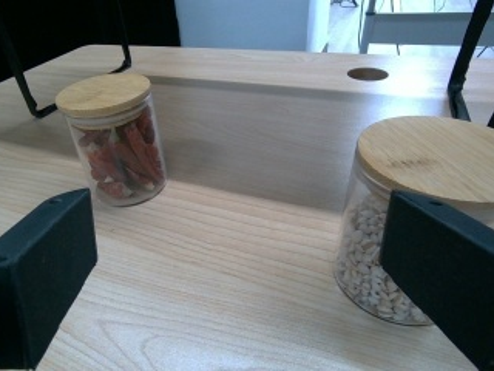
For the seed jar at pixel (366, 248) to end up at the chilli jar at pixel (111, 139), does it shift right or left?
Answer:
left
Should the seed jar at pixel (366, 248) go down or up in the frame in order to reach the chilli jar at pixel (111, 139)?
Answer:
up
Considering only width, is the chilli jar at pixel (111, 139) too wide to pass between fingers opened to 100 mm? Write 1 for yes and 0 for no.
Answer:
0
hey, quick one: if someone slid the seed jar at pixel (366, 248) over to the chilli jar at pixel (111, 139), would it be getting closer to the camera or farther from it?
Answer:
farther
